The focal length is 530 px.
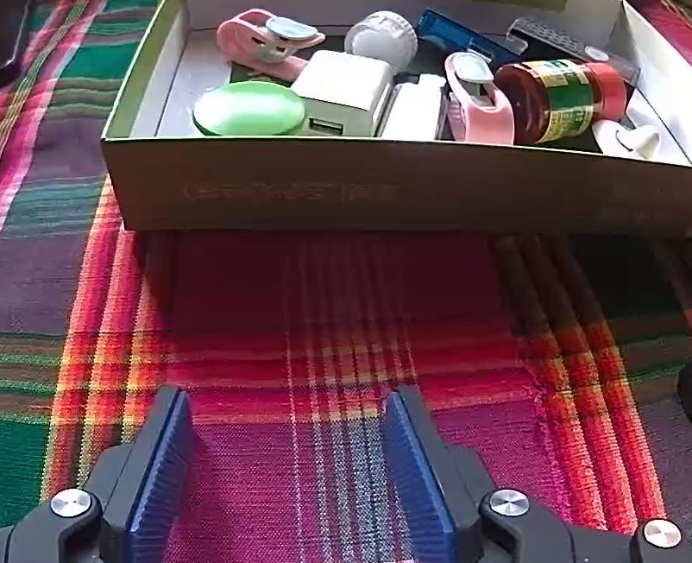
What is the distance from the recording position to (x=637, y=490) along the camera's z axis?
120 mm

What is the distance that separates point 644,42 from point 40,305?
0.976 feet

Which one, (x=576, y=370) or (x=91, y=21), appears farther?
(x=91, y=21)

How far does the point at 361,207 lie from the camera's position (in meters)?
0.155

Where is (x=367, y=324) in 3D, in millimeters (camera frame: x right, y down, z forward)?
(6, 12, 146)

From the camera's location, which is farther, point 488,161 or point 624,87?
point 624,87

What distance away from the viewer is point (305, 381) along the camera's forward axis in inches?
5.27

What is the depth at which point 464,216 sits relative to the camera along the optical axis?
0.161 meters

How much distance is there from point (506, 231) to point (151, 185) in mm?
111

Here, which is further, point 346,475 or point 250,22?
point 250,22

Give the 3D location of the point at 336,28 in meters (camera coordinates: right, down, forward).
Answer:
(-0.002, -0.126, 0.244)

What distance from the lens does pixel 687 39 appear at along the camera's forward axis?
32.6cm

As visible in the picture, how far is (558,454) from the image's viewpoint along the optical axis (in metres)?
0.126

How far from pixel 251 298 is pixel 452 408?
6.3cm

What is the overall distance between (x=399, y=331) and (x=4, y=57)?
237 mm

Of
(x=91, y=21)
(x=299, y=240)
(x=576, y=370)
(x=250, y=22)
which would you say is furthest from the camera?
(x=91, y=21)

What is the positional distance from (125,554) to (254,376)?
70 mm

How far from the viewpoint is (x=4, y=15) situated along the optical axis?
24.7 centimetres

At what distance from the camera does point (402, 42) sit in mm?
204

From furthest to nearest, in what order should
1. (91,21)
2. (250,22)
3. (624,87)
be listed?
(91,21), (250,22), (624,87)

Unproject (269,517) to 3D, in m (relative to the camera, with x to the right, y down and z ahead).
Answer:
(-0.016, 0.054, 0.112)

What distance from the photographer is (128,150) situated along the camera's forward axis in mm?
131

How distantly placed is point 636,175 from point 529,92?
0.051m
